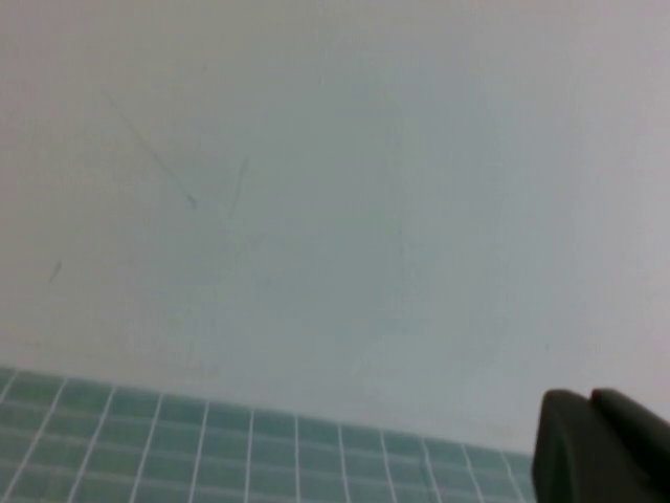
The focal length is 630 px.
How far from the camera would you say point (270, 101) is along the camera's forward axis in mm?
572

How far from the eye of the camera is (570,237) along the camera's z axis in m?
0.642

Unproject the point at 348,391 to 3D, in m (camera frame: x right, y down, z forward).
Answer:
(0.024, 0.148, 0.712)

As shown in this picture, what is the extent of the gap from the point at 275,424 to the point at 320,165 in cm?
28.7

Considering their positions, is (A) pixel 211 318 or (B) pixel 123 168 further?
(A) pixel 211 318

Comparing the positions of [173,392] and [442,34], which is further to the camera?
[173,392]

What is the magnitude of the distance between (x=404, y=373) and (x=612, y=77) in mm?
362

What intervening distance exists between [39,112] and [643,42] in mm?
542

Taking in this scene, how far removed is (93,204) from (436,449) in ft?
1.474

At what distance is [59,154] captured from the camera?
0.586m

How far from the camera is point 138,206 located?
0.609 m

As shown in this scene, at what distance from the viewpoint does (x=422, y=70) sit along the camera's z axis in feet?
1.863

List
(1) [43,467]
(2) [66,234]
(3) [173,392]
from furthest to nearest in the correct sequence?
(3) [173,392] → (2) [66,234] → (1) [43,467]

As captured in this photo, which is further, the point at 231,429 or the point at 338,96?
the point at 231,429

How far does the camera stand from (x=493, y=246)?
64.2cm

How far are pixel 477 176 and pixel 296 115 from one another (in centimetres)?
18.3

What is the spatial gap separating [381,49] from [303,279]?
9.26 inches

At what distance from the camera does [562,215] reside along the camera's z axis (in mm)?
631

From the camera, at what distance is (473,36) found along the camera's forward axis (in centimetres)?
55.9

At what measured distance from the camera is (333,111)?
57.8 cm

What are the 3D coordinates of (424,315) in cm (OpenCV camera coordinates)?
(10.4, 6.0, 67.3)

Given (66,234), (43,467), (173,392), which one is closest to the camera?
(43,467)

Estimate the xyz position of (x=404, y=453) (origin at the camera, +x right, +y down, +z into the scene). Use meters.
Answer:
(0.085, 0.212, 0.697)
